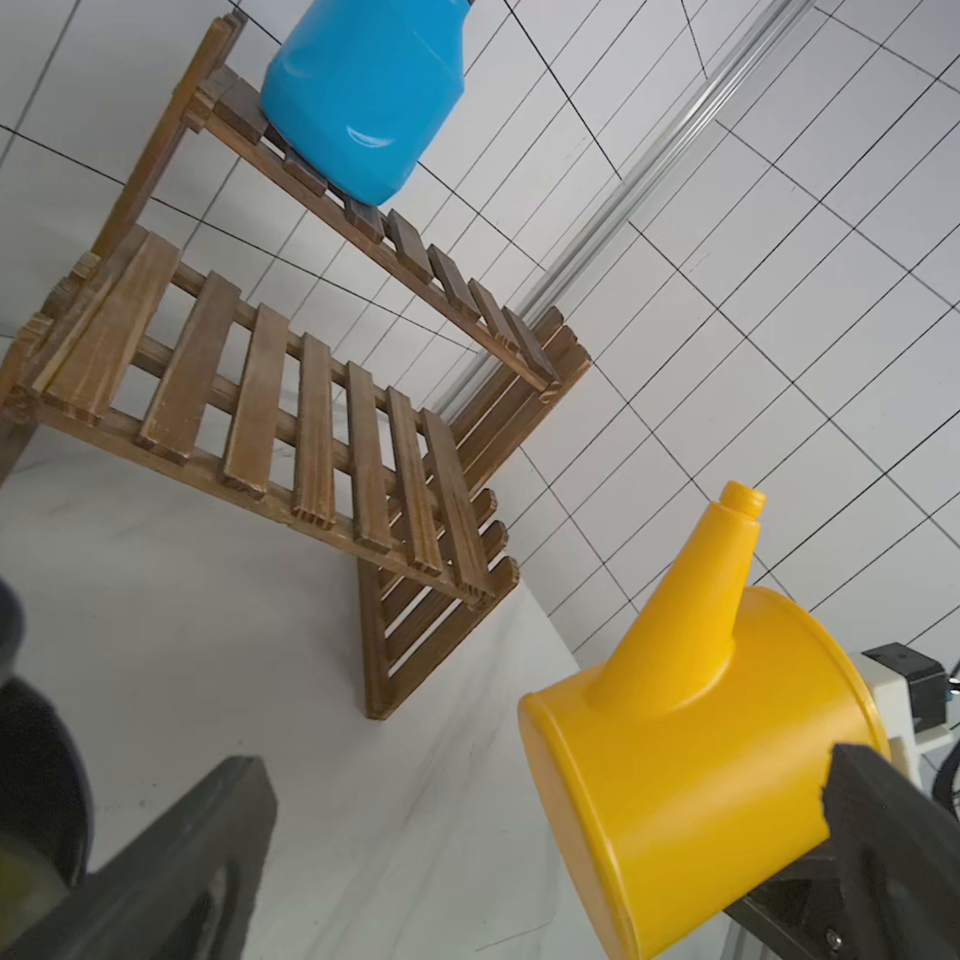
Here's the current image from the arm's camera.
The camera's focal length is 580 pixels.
Suppose a bug flipped the camera feed horizontally. Would the spout then show up to the left or right of the blue bottle at pixel (362, 87)? Left
Assuming grippers parked at each side edge of the image and the closer one picks things up, will the right gripper pick up the spout? Yes
At a constant speed, which of the blue bottle at pixel (362, 87) or the spout would the camera reach sooner if heading straight for it? The spout
